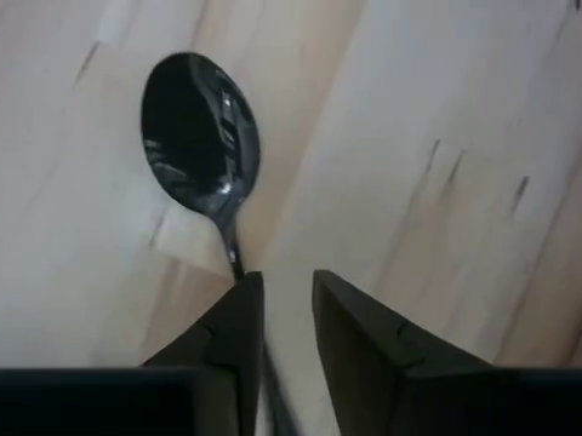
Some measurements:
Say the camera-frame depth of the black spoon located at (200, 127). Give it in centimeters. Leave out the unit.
12.0

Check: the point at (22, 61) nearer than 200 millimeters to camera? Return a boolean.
True

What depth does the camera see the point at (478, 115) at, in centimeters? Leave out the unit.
15.4

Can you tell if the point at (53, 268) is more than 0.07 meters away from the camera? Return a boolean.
True

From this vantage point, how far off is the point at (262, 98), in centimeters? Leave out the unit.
14.4

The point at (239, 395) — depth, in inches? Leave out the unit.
2.2

